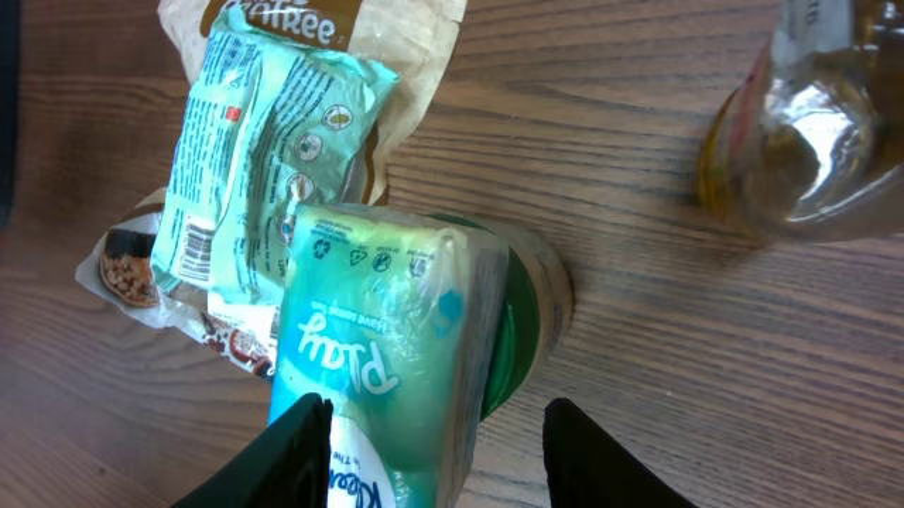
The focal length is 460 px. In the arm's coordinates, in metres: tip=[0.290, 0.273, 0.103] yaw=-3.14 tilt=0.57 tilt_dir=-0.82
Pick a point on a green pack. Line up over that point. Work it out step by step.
Green pack: pixel (287, 98)
Going straight down, the gripper lands at: (459, 409)
Error right in the image ~ -0.092 m
Error up in the image ~ 0.092 m
Image right, in the arm's axes = (cos(yaw), sin(yaw)) = (cos(-3.14), sin(-3.14)) = (-1.000, -0.002)
Image up, in the arm's axes = (-sin(yaw), cos(yaw)) = (0.002, -1.000)
Move = error right * image right + error up * image up = -0.092 * (-1.000, -0.002) + 0.092 * (0.002, -1.000) = (0.092, -0.092) m
New position = tip + move = (0.290, 0.273) + (0.092, -0.092) = (0.382, 0.181) m
Length of the move = sqrt(0.092**2 + (-0.092)**2) = 0.130 m
Already lined up (within 0.02 m)? 0.130 >= 0.02, so no
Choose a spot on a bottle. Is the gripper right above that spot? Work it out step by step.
Bottle: pixel (801, 155)
Going straight down, the gripper lands at: (459, 409)
Error right in the image ~ 0.059 m
Error up in the image ~ 0.050 m
Image right, in the arm's axes = (cos(yaw), sin(yaw)) = (cos(-3.14), sin(-3.14)) = (-1.000, -0.002)
Image up, in the arm's axes = (-sin(yaw), cos(yaw)) = (0.002, -1.000)
Move = error right * image right + error up * image up = 0.059 * (-1.000, -0.002) + 0.050 * (0.002, -1.000) = (-0.059, -0.050) m
New position = tip + move = (0.290, 0.273) + (-0.059, -0.050) = (0.231, 0.223) m
Length of the move = sqrt((-0.059)**2 + (-0.050)**2) = 0.077 m
Lined up (within 0.02 m)? 0.077 >= 0.02, so no
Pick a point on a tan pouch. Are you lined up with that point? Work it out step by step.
Tan pouch: pixel (400, 33)
Going straight down, the gripper lands at: (459, 409)
Error right in the image ~ -0.065 m
Error up in the image ~ 0.130 m
Image right, in the arm's axes = (cos(yaw), sin(yaw)) = (cos(-3.14), sin(-3.14)) = (-1.000, -0.002)
Image up, in the arm's axes = (-sin(yaw), cos(yaw)) = (0.002, -1.000)
Move = error right * image right + error up * image up = -0.065 * (-1.000, -0.002) + 0.130 * (0.002, -1.000) = (0.065, -0.130) m
New position = tip + move = (0.290, 0.273) + (0.065, -0.130) = (0.355, 0.143) m
Length of the move = sqrt(0.065**2 + (-0.130)**2) = 0.145 m
Lined up (within 0.02 m)? 0.145 >= 0.02, so no
